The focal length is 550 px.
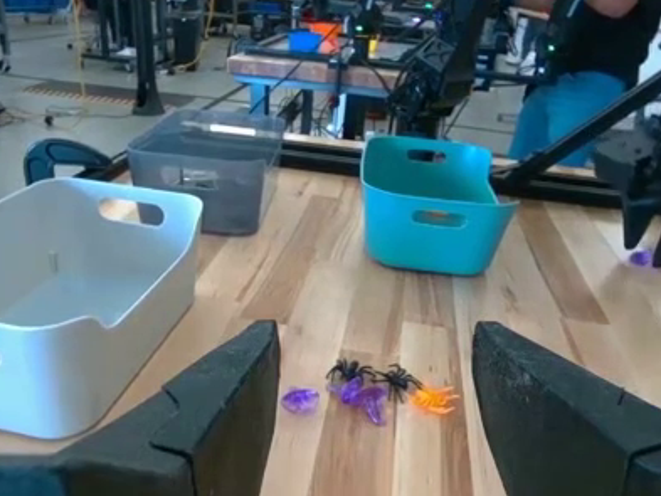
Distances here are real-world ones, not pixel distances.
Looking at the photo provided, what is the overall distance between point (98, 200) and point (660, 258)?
531mm

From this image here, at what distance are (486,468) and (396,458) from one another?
5.2cm

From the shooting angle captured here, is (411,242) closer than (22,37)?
Yes

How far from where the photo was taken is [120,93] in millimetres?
4777

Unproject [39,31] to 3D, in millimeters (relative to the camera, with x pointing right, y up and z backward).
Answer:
(-2906, 2166, -5434)

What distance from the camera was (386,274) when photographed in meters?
0.510

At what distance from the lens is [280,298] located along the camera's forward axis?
0.457m

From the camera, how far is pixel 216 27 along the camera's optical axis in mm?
5093

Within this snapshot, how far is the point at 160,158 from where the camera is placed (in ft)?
1.683

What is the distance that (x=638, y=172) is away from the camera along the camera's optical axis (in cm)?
48.3

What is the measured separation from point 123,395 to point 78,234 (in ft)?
0.577

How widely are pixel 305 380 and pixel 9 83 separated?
208.16 inches

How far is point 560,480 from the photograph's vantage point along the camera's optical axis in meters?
0.073

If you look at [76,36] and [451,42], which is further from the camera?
[76,36]

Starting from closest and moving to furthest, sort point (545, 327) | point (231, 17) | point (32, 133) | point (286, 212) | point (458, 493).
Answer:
point (458, 493)
point (545, 327)
point (286, 212)
point (32, 133)
point (231, 17)

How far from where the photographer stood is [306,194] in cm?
68.3

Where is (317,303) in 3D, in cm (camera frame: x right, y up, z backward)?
(-1.1, -4.6, -45.4)

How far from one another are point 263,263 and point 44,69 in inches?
212.98

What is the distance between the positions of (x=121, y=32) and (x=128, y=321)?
209.53 inches

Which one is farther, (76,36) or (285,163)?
(76,36)

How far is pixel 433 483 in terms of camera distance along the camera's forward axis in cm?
29.7

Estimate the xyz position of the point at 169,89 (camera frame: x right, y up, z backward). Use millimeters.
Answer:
(-1396, 1365, -4722)

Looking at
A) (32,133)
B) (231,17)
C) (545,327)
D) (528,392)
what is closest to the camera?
(528,392)
